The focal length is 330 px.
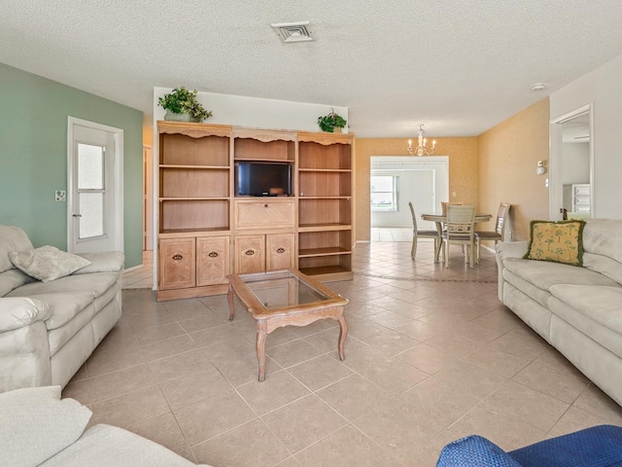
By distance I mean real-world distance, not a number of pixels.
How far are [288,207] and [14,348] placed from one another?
304 cm

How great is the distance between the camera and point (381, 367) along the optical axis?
2.26 meters

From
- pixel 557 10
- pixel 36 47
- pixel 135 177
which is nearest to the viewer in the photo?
pixel 557 10

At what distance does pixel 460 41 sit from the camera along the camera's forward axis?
9.59ft

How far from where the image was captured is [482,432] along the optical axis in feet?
5.29

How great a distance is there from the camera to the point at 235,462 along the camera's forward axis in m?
1.45

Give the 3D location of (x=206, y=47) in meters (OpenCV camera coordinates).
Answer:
(-0.95, -1.68, 3.03)

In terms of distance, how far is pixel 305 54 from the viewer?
3209 millimetres

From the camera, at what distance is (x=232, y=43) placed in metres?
2.96

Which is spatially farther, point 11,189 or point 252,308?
point 11,189

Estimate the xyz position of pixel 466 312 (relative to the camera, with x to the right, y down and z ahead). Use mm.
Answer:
(1542, 788, 3328)

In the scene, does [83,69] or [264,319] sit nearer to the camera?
[264,319]

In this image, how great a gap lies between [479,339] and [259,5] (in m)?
3.04

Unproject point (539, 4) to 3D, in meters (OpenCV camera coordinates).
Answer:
(1.63, -1.63, 2.38)

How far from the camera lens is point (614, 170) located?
3.43 metres

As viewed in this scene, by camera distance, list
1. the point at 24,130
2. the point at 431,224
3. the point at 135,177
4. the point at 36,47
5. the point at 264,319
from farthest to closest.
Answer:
the point at 431,224 > the point at 135,177 > the point at 24,130 > the point at 36,47 > the point at 264,319

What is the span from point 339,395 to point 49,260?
8.16 ft

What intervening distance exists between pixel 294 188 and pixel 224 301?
65.3 inches

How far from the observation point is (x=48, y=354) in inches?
71.2

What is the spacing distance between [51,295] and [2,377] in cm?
60

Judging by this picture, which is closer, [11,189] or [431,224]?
[11,189]

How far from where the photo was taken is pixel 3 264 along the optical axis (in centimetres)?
247

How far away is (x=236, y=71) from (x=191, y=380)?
9.94 feet
